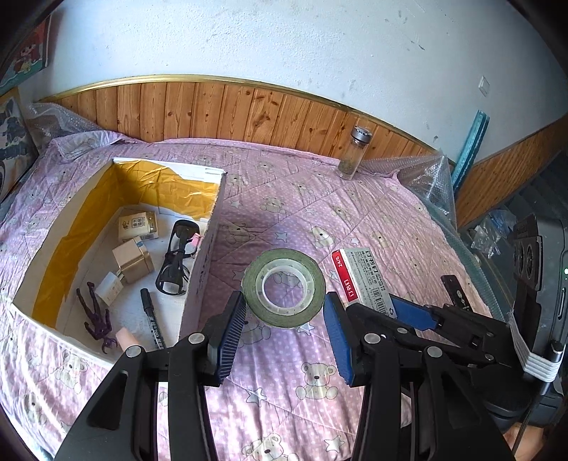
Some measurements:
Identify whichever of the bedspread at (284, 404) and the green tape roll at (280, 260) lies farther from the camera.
The bedspread is the farther one.
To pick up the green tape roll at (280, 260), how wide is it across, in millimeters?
Close to 46 millimeters.
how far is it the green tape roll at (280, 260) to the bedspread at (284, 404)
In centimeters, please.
Around 22.0 centimeters.
